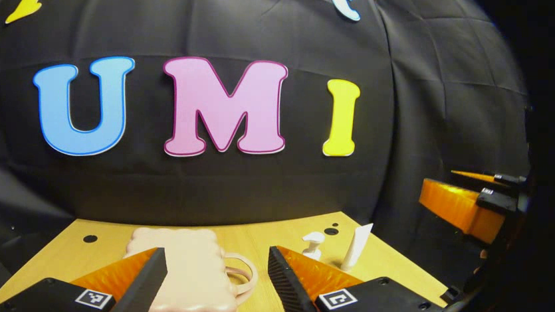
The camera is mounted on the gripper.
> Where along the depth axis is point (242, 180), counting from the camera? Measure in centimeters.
approx. 66.7 centimeters
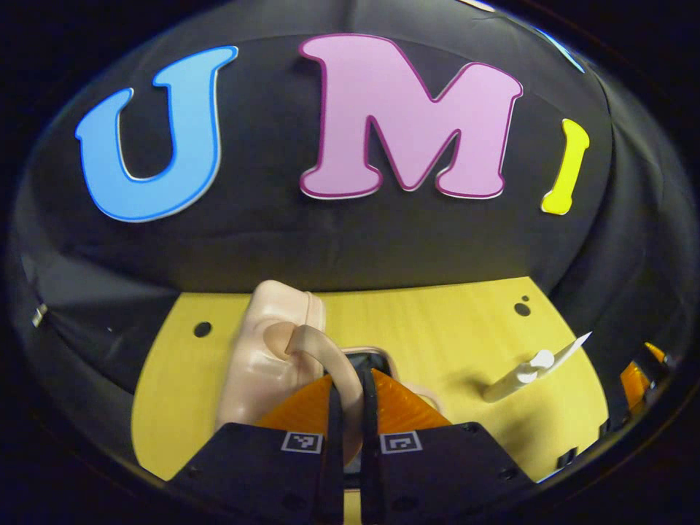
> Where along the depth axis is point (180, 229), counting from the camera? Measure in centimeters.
approx. 35.5 centimeters
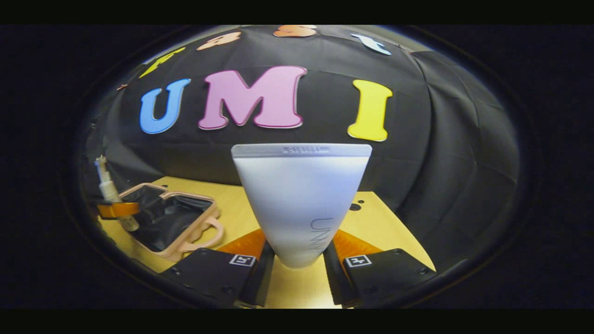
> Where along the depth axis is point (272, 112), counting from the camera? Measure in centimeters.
approx. 38.1 centimeters
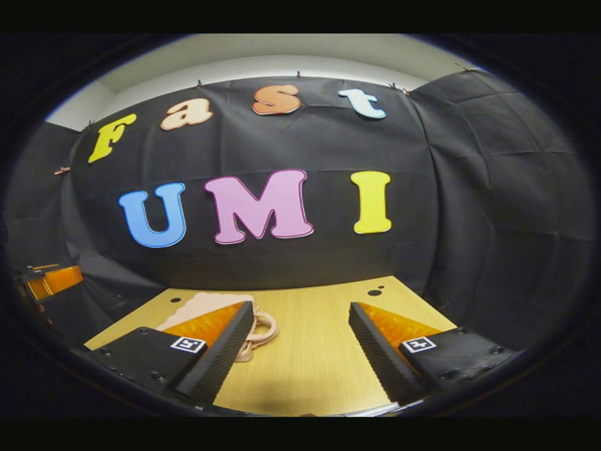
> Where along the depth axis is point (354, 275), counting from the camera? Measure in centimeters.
approx. 75.5 centimeters
